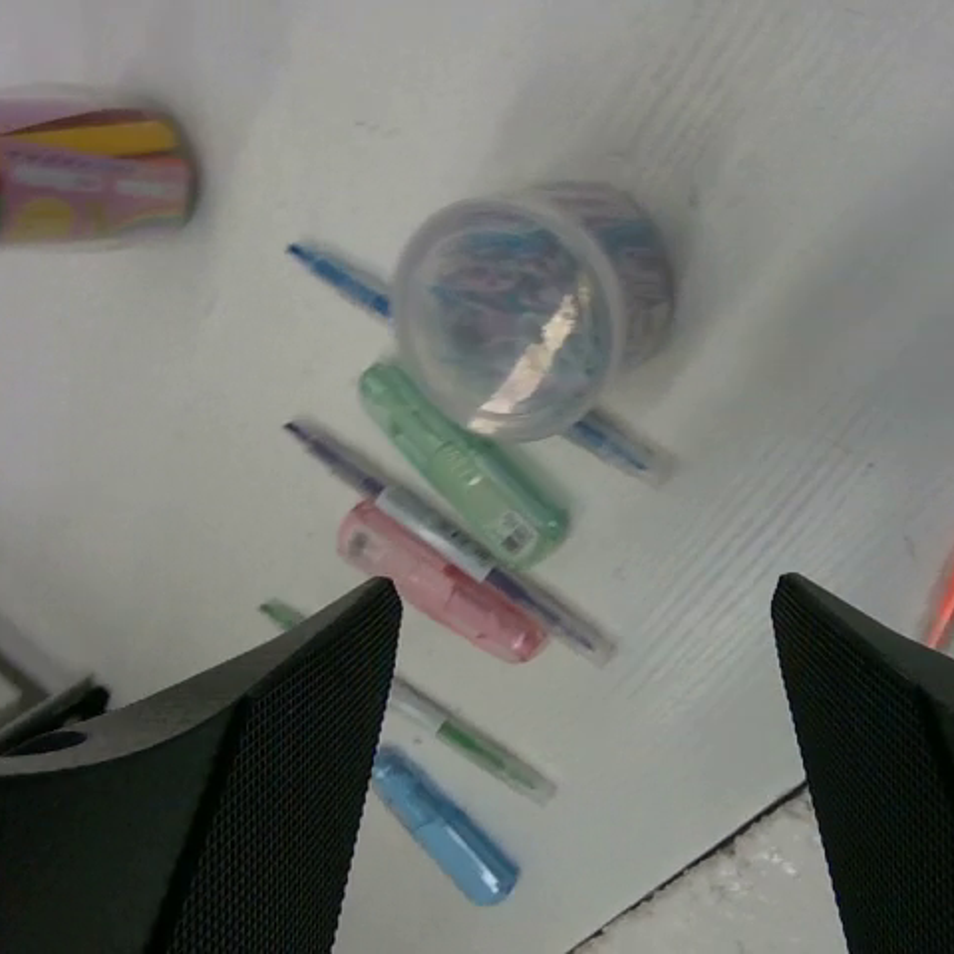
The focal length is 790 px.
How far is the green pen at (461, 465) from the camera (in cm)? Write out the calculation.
Physical size ≈ 8.7 cm
Edge pixels: (366, 370), (547, 551)
Size in the image = √((547 - 366)² + (551 - 370)²) = 256 px
Distance = focal length × physical size / size in the image = 790 × 8.7 / 256 = 26.8 cm
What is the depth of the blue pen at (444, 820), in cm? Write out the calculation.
Physical size ≈ 2.3 cm
Edge pixels: (420, 844), (458, 808)
Size in the image = √((458 - 420)² + (844 - 808)²) = 52 px
Distance = focal length × physical size / size in the image = 790 × 2.3 / 52 = 34.9 cm
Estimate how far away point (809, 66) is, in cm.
19.1
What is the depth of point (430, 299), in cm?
19.7
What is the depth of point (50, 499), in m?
0.362
